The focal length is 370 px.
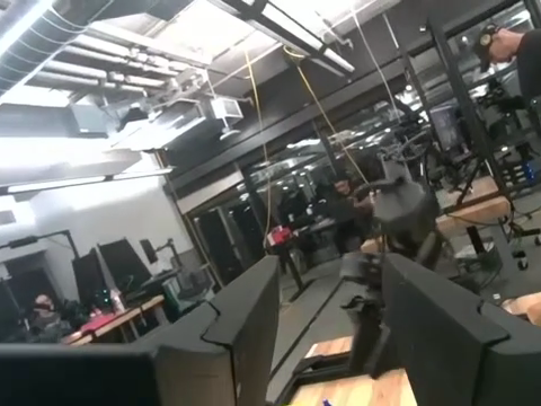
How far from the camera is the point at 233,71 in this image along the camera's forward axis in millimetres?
4682

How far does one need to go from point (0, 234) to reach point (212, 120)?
281.0 centimetres

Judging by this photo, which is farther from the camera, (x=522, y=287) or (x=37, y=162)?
(x=37, y=162)

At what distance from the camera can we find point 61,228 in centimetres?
467.1

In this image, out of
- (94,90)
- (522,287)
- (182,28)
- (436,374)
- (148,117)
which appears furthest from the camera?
(148,117)

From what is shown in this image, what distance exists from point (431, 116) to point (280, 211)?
8.622ft

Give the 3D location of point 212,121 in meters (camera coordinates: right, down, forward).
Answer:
(-0.804, -1.151, 5.249)

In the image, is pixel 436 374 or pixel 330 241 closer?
pixel 436 374

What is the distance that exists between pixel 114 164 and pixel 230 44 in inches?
95.74

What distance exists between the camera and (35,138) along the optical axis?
3503 millimetres

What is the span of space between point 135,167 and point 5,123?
2.172 metres

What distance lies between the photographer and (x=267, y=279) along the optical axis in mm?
87

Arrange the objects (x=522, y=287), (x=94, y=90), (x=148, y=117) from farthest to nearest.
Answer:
(x=148, y=117) > (x=94, y=90) > (x=522, y=287)

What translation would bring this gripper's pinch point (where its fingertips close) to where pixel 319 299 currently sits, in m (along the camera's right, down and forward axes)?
(0.588, 1.161, 4.318)

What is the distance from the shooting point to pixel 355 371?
43.7cm

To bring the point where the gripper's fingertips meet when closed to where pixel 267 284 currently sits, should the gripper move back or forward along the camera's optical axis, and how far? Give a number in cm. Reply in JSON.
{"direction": "back", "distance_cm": 2.4}

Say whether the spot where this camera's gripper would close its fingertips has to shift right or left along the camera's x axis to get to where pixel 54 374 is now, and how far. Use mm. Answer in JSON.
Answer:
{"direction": "left", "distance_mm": 41}

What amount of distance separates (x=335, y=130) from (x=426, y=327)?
4.735 m

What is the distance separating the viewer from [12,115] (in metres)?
3.444

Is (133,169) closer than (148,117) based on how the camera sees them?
No

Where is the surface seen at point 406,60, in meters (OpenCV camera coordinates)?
(1.561, -1.636, 4.067)

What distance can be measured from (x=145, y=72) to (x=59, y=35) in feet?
5.723

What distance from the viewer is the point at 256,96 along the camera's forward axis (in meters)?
5.041

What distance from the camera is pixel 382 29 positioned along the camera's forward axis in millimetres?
4222

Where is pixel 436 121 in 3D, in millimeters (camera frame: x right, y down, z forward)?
(1370, -673, 2894)

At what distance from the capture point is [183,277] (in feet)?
17.451

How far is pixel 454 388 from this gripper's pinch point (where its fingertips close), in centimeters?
4.8
